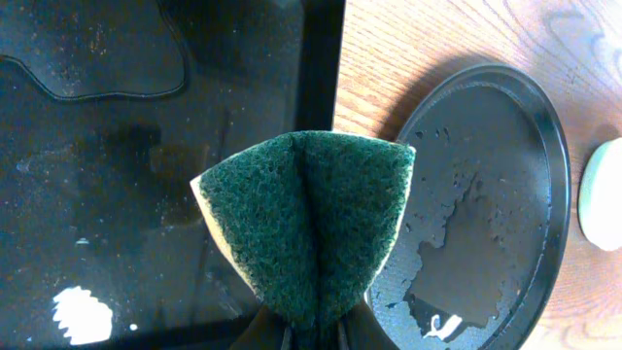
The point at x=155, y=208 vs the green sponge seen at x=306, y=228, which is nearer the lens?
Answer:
Pretty sure it's the green sponge seen at x=306, y=228.
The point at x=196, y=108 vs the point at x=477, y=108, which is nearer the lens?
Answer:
Pretty sure it's the point at x=196, y=108.
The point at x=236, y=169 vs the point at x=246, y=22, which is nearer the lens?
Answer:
Pretty sure it's the point at x=236, y=169.
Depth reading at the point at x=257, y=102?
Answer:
Roughly 22.2 centimetres.
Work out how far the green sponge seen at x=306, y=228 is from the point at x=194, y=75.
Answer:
They're about 15.8 centimetres apart.
